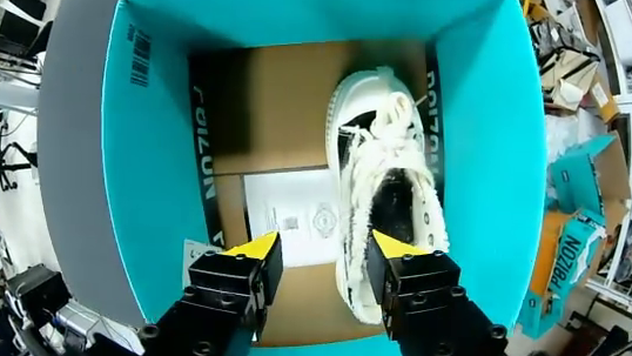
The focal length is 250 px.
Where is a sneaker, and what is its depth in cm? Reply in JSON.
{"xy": [374, 131], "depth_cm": 20.0}
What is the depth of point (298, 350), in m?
0.247
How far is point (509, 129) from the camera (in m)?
0.156
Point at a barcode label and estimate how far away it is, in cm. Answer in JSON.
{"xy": [141, 46], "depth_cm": 13.1}
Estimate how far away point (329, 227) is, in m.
0.264
